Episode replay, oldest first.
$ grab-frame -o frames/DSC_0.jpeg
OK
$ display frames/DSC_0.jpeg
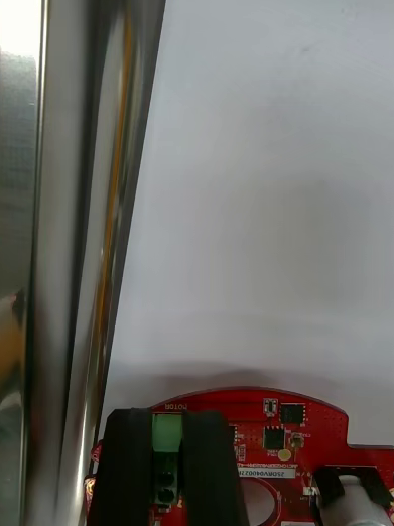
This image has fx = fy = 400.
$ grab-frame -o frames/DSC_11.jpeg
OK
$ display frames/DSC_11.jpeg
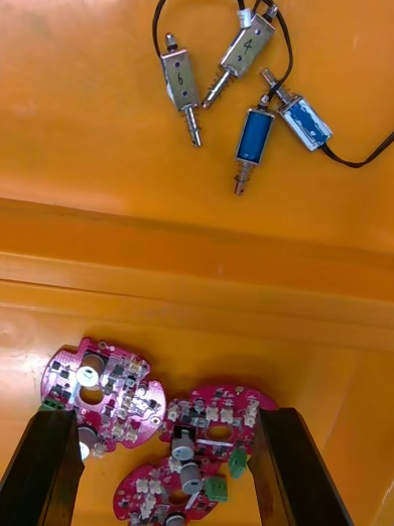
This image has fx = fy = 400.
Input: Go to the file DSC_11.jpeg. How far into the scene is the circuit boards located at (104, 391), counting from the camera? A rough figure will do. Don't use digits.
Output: Twenty-eight centimetres
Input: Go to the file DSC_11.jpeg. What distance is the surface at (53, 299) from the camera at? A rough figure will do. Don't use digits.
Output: Nineteen centimetres
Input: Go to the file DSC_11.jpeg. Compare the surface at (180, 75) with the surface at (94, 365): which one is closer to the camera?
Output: The surface at (180, 75)
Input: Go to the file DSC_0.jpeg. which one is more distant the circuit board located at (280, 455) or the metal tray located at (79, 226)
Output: The circuit board
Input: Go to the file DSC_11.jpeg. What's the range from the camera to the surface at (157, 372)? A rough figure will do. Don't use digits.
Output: Twenty-nine centimetres
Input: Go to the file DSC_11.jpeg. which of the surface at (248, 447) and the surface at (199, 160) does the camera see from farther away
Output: The surface at (248, 447)
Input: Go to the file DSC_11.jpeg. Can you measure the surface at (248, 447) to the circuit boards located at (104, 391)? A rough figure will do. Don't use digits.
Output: Twelve centimetres
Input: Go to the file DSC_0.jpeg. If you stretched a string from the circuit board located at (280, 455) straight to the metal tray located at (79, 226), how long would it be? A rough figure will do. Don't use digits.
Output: Nine centimetres
